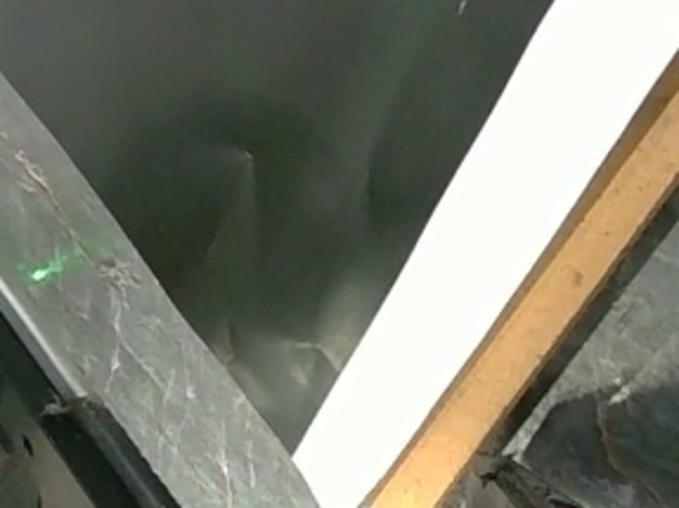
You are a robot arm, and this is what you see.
Measured from the camera, the point at (521, 261) is 13.7cm away.
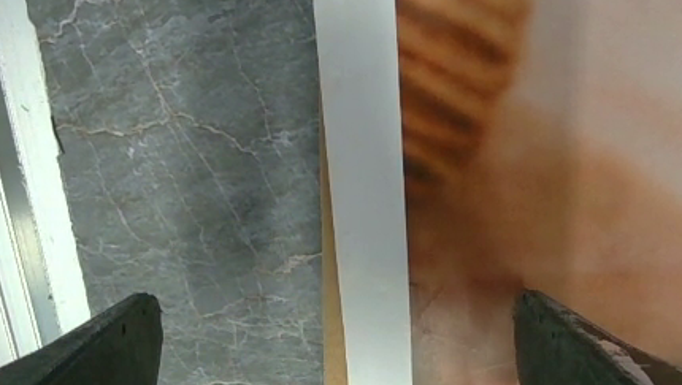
Measured from the camera, the point at (636, 181) is 13.6cm away.
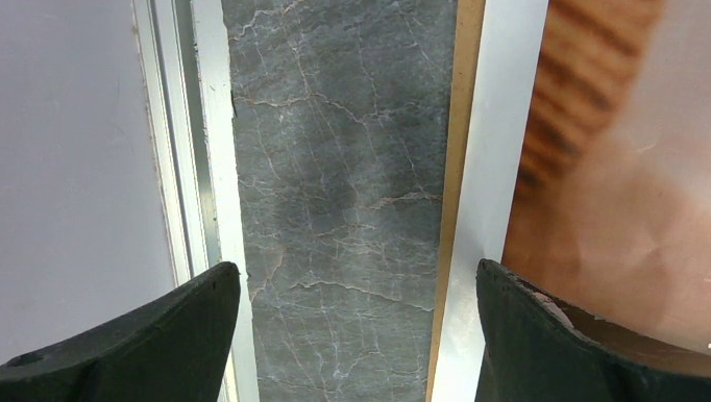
Measured from the camera, the point at (72, 195) is 20.5cm away.
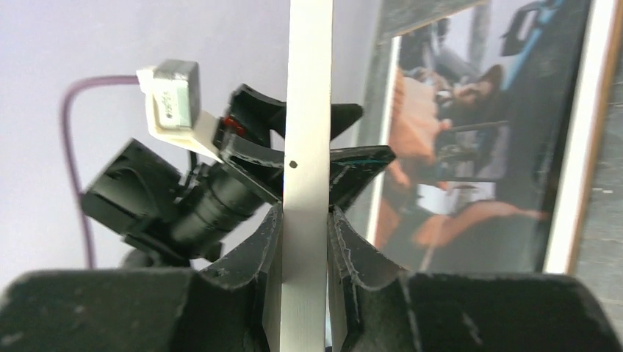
Measured from the camera, the point at (430, 180) is 44.5cm away.
